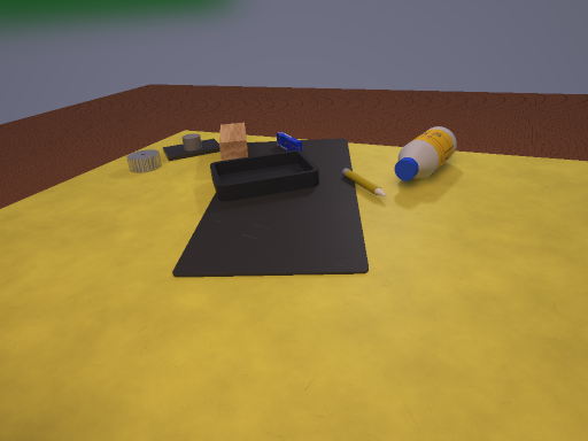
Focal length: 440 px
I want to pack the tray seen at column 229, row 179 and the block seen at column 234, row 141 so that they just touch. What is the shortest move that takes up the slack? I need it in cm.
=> 3.2 cm.
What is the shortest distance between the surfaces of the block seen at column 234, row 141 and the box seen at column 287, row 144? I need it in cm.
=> 5.6 cm.
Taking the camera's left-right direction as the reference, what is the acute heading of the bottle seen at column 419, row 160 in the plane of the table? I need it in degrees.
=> 54°.
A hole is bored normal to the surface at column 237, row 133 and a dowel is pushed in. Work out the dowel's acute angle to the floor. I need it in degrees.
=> 90°.
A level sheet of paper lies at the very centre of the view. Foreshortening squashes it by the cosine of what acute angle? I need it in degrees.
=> 63°.
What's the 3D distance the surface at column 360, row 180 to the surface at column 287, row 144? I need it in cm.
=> 20.7 cm.
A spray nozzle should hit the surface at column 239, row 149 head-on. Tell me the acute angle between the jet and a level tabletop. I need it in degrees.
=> 0°.
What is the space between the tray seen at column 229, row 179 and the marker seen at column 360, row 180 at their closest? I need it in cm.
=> 3.9 cm.
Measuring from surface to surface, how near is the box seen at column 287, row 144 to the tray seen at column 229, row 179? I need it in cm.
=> 3.8 cm.
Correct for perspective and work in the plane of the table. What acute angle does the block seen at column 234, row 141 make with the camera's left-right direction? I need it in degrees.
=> 83°.
